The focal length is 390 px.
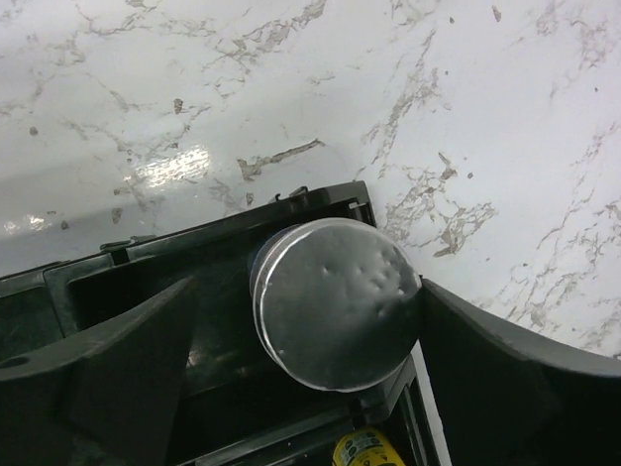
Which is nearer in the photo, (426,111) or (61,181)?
(61,181)

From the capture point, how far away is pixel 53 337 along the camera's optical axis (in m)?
0.255

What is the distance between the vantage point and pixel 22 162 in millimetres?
252

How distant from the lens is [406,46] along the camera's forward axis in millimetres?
288

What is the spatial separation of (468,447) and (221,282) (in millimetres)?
202

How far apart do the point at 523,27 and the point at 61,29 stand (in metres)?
0.335

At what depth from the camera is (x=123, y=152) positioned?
0.261 metres

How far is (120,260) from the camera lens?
18.3 cm

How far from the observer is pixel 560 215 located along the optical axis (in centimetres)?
31.1

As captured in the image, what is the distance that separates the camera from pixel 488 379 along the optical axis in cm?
8.8

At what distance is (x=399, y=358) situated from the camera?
13.1 centimetres

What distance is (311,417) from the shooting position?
0.202 meters

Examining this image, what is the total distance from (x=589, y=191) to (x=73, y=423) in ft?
1.221

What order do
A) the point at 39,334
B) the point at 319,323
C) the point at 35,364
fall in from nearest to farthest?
the point at 35,364, the point at 319,323, the point at 39,334

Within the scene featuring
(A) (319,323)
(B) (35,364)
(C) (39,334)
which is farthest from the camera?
(C) (39,334)

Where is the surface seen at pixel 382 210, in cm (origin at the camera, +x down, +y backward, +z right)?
(-1.6, -28.9, 5.4)

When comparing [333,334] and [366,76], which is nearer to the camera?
[333,334]

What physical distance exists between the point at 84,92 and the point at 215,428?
0.229 meters

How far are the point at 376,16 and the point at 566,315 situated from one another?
0.280 meters

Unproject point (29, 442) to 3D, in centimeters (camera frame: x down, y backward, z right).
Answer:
(3.4, -6.2, -4.6)

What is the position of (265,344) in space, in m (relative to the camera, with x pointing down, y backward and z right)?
(0.036, -0.124, -0.014)

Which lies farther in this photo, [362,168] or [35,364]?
[362,168]

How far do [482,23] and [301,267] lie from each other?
0.279 meters
